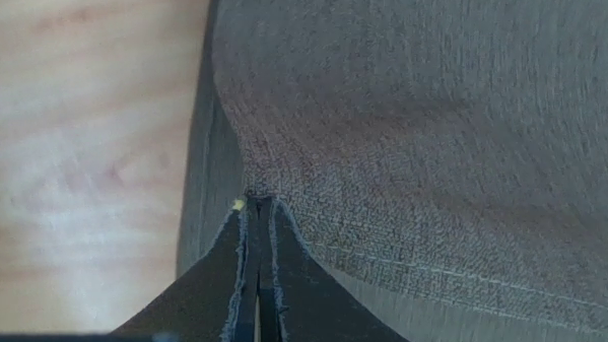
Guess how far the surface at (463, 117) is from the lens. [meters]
0.294 m.
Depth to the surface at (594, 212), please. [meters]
0.306 m.
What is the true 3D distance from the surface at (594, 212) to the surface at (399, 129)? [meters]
0.099 m.
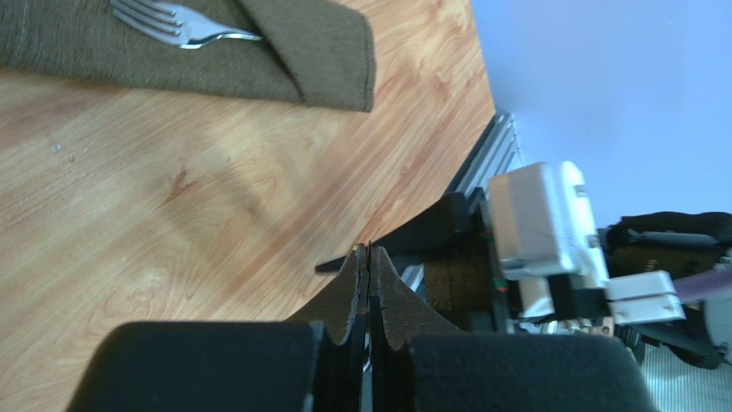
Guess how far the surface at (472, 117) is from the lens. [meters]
0.557 m.
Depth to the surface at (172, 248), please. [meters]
0.220 m.
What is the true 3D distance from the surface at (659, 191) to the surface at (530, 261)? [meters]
0.664 m.
